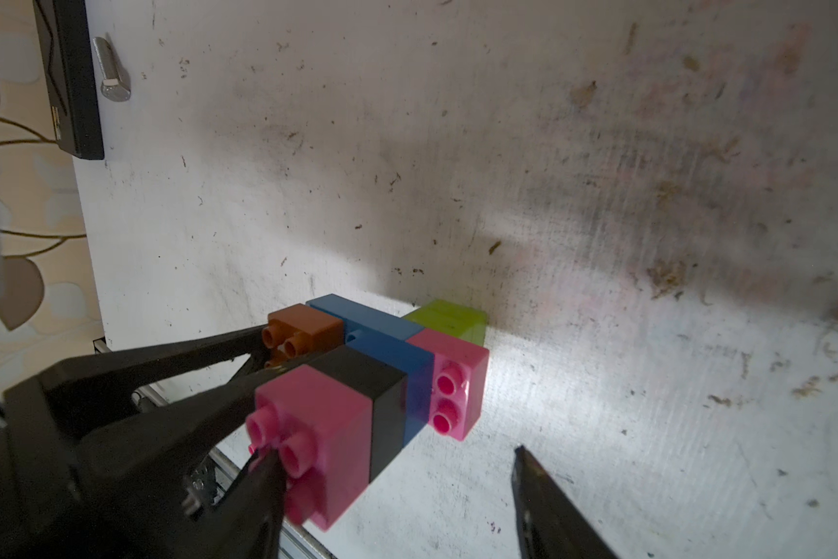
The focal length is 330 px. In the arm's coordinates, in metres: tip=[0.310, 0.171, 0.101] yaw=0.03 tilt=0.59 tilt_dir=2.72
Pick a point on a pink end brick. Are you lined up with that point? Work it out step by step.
Pink end brick: pixel (324, 445)
Going straight down, the gripper lands at: (459, 398)
Gap right in the image ≈ -0.017 m
Gap up in the image ≈ 0.011 m (as if seen from straight overhead; perspective puts the point's pixel below the landing spot)
Image right, in the arm's axes = (cos(yaw), sin(yaw)) = (cos(0.03), sin(0.03)) = (1.000, 0.030)
Image up, in the arm's axes = (-sin(yaw), cos(yaw)) = (-0.030, 1.000)
Move = gap right * image right + gap up * image up = -0.017 * (1.000, 0.030) + 0.011 * (-0.030, 1.000) = (-0.017, 0.010) m
New position = tip + move = (0.310, 0.171) + (-0.017, 0.010) = (0.293, 0.181) m
Distance to move = sqrt((-0.017)^2 + 0.010^2) = 0.01972 m
Lined up (within 0.02 m)? 0.01972 < 0.02, so yes
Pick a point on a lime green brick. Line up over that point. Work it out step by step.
Lime green brick: pixel (451, 319)
Going straight down, the gripper lands at: (459, 398)
Gap right in the image ≈ -0.021 m
Gap up in the image ≈ 0.017 m
Image right, in the arm's axes = (cos(yaw), sin(yaw)) = (cos(0.03), sin(0.03)) = (1.000, 0.030)
Image up, in the arm's axes = (-sin(yaw), cos(yaw)) = (-0.030, 1.000)
Move = gap right * image right + gap up * image up = -0.021 * (1.000, 0.030) + 0.017 * (-0.030, 1.000) = (-0.022, 0.016) m
New position = tip + move = (0.310, 0.171) + (-0.022, 0.016) = (0.288, 0.187) m
Distance to move = sqrt((-0.022)^2 + 0.016^2) = 0.027 m
Lined up before moving (within 0.02 m)? 0.027 >= 0.02, so no
